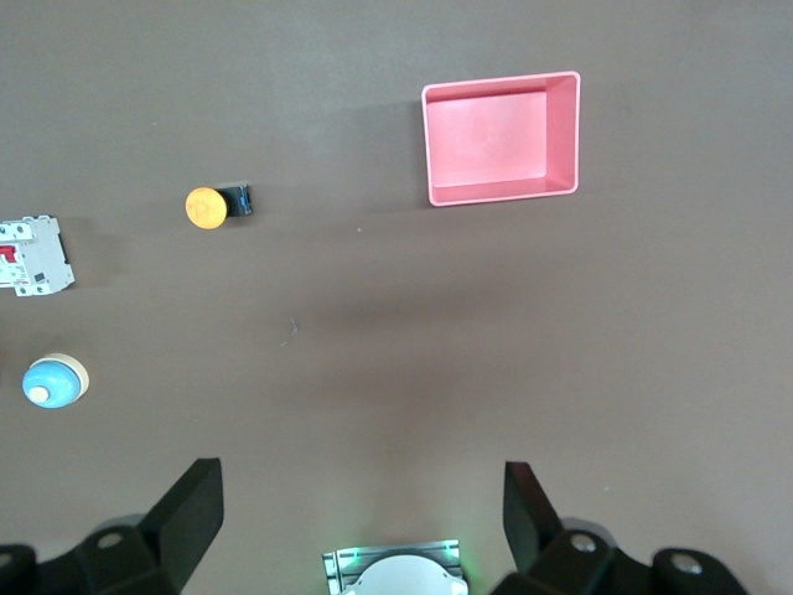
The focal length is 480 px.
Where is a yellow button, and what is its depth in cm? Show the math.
Position in the image: (205, 205)
Opposite edges: (186, 208), (227, 208)
Apparent size = 227 - 186 = 41 px
Real size ≈ 3.9 cm
Distance from the camera = focal length · real size / apparent size = 480 · 3.9 / 41 = 45.7 cm
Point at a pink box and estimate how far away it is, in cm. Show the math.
Position in the image: (499, 135)
Opposite edges: (427, 146), (577, 132)
Apparent size = √((577 - 427)² + (146 - 132)²) = 151 px
Real size ≈ 15.2 cm
Distance from the camera = focal length · real size / apparent size = 480 · 15.2 / 151 = 48.3 cm
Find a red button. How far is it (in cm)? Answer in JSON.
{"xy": [6, 251], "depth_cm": 47.1}
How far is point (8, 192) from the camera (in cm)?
51.2
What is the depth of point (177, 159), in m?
0.508
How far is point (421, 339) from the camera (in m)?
0.585
